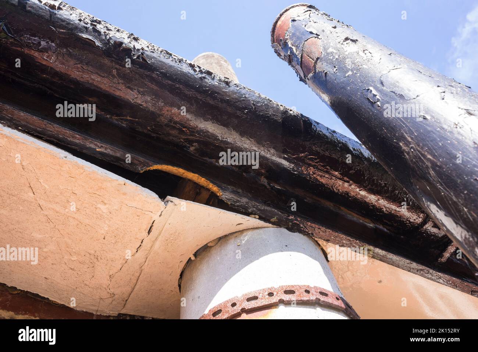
how far away is the white plastic pipe at pixel (258, 273) from the camera in this shot
=> 364 millimeters.
What's the distance to the rusty metal pipe bracket from the camera position?
=> 339 millimeters.
